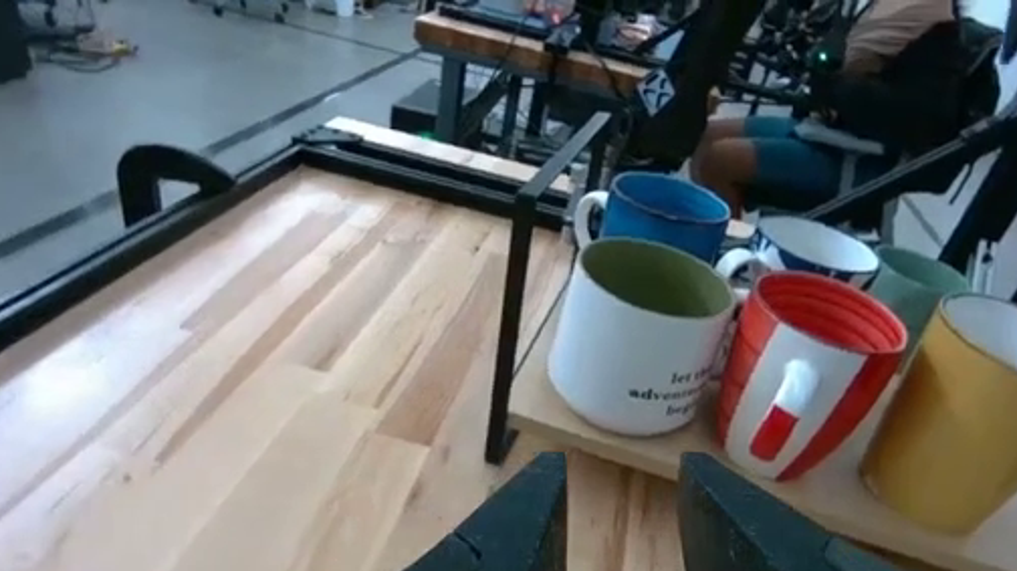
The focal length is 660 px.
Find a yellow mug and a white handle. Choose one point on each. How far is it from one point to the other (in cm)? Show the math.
Yellow mug: pixel (1007, 384), depth: about 33.0 cm
White handle: pixel (802, 376), depth: about 32.7 cm
Gap across the image: about 10.7 cm
Depth gap = 33.0 - 32.7 = 0.3 cm
Straight-line distance = sqrt(gap across the image^2 + depth gap^2) = sqrt(10.7^2 + 0.3^2) = 10.7 cm
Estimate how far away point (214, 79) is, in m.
3.42
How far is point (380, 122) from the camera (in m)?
3.39
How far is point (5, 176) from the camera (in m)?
2.22
